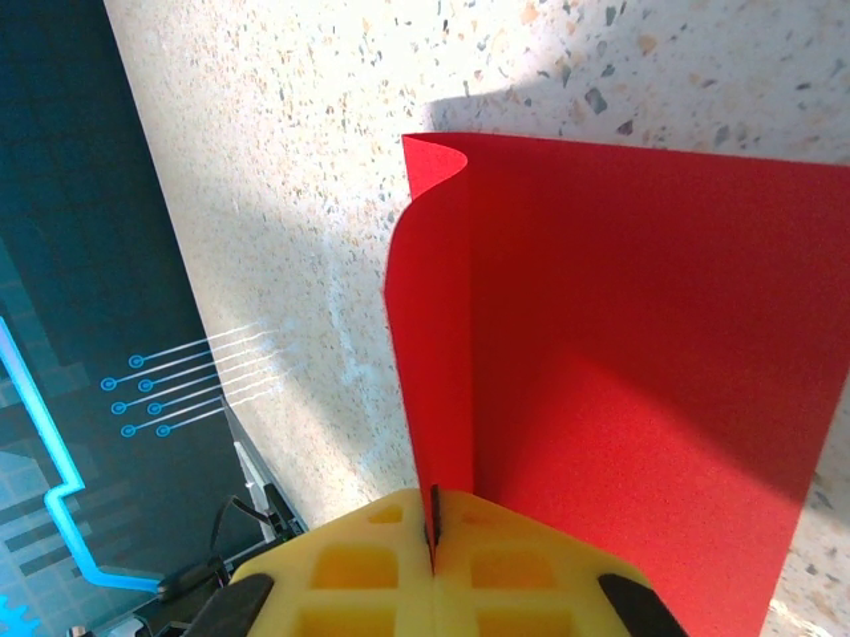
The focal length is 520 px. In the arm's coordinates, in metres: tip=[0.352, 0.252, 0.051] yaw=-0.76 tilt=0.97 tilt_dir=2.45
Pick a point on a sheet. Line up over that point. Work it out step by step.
Sheet: pixel (624, 332)
Going straight down, the gripper lands at: (578, 434)
Offset right in the image ~ 0.005 m
Offset up in the image ~ 0.028 m
Image right, in the arm's axes = (cos(yaw), sin(yaw)) = (cos(-0.76), sin(-0.76)) = (0.725, -0.689)
Image up, in the arm's axes = (-sin(yaw), cos(yaw)) = (0.689, 0.725)
Move = offset right * image right + offset up * image up = 0.005 * (0.725, -0.689) + 0.028 * (0.689, 0.725) = (0.023, 0.017) m
Target = tip + move = (0.352, 0.252) + (0.023, 0.017) = (0.375, 0.269) m
Length of the move = sqrt(0.023**2 + 0.017**2) = 0.029 m
Lined up before the move (within 0.02 m)? 0.029 >= 0.02, so no
